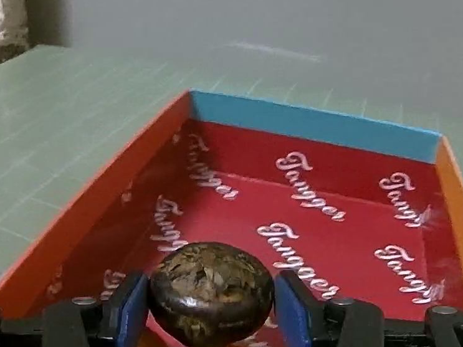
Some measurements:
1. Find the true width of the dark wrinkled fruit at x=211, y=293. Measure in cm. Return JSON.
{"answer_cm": 3.3}
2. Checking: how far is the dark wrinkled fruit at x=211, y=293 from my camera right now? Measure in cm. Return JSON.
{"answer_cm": 12.6}
